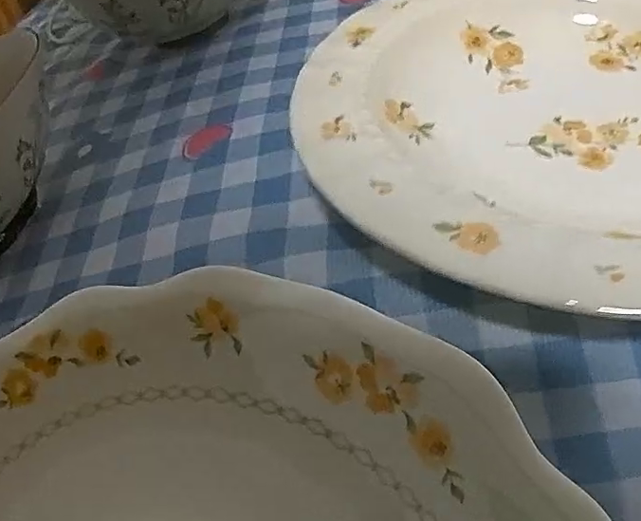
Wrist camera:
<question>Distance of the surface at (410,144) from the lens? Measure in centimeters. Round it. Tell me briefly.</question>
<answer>The surface at (410,144) sits 20 cm from the camera.</answer>
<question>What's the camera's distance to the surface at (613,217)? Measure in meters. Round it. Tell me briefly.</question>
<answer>The estimated depth of the surface at (613,217) from the camera is 0.17 m.</answer>
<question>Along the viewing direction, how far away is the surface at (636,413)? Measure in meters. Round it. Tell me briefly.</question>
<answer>Along the camera's viewing axis, the surface at (636,413) is 0.14 m out.</answer>
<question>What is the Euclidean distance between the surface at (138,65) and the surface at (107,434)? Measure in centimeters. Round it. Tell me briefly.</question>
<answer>The surface at (138,65) and the surface at (107,434) sit about 25 cm from each other.</answer>
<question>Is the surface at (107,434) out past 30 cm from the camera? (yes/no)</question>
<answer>No</answer>
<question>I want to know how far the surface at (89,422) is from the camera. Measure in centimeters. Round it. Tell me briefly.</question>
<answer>In this image, the depth of the surface at (89,422) is roughly 15 cm.</answer>
